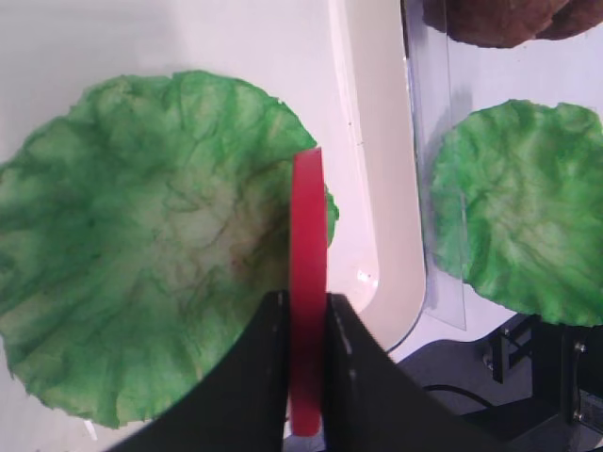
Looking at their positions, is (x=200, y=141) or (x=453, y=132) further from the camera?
(x=453, y=132)

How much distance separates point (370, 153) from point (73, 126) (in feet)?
0.423

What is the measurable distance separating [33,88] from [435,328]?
240 mm

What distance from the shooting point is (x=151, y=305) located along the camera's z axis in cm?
15.5

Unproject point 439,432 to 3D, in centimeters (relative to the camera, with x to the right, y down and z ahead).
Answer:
(1.8, 3.0, 6.2)

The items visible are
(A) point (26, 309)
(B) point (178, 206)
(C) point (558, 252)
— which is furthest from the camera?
(C) point (558, 252)

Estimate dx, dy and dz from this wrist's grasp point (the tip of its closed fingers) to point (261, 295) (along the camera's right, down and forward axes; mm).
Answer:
(-17, 7, 57)

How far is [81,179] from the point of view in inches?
5.26

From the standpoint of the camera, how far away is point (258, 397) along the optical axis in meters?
0.072

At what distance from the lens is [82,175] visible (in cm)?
13.3

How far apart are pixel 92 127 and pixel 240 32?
0.068m

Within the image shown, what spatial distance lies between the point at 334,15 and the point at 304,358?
0.465 ft

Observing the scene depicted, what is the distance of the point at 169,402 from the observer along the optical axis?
0.542 ft

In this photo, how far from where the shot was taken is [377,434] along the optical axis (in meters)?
0.061

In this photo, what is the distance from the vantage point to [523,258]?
0.242 m

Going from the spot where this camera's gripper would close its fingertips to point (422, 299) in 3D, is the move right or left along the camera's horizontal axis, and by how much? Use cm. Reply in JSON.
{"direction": "right", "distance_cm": 5.8}

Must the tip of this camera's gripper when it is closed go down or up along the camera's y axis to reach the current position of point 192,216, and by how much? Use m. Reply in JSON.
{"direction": "up", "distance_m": 0.024}

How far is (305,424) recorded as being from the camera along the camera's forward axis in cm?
11.5

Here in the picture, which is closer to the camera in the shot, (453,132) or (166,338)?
(166,338)

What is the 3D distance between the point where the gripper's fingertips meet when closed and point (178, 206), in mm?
59

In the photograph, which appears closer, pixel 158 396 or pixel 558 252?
pixel 158 396

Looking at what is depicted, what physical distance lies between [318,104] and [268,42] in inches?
1.32

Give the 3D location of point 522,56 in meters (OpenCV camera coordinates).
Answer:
(0.128, -0.087, 0.272)

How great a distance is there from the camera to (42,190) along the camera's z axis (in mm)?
128

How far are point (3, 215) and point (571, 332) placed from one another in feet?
1.289

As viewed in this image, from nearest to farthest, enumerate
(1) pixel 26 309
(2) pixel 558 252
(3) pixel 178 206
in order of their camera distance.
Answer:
(1) pixel 26 309 → (3) pixel 178 206 → (2) pixel 558 252

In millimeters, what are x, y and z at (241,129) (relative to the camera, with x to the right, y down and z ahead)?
(-21, -26, 158)
